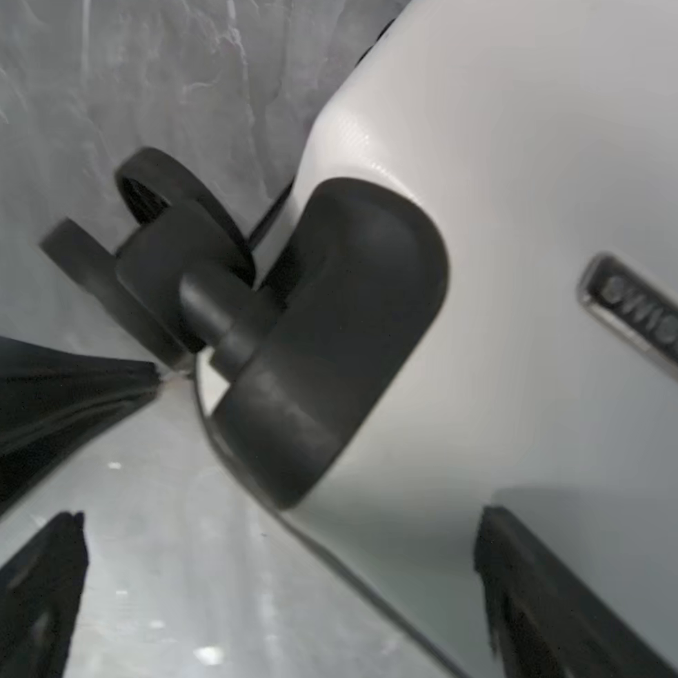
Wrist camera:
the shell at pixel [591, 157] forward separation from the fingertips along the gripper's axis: 5 cm
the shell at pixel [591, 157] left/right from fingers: 8 cm to the right
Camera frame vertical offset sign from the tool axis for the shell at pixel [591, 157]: up
